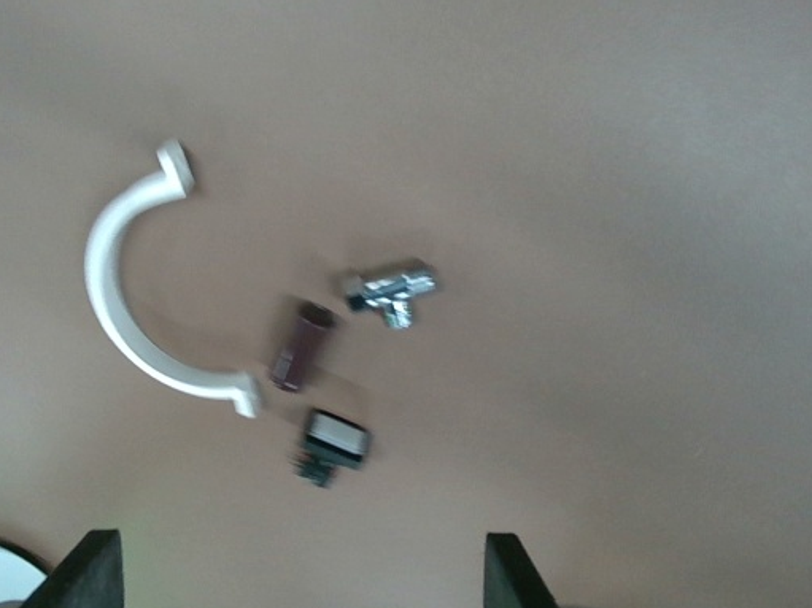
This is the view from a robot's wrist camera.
What's the remaining forward stroke to the white curved clamp in cm? Just the number.
=> 24.8
the move, not forward, that aims the claw at the white curved clamp in cm?
=> left by 10.6 and up by 13.6
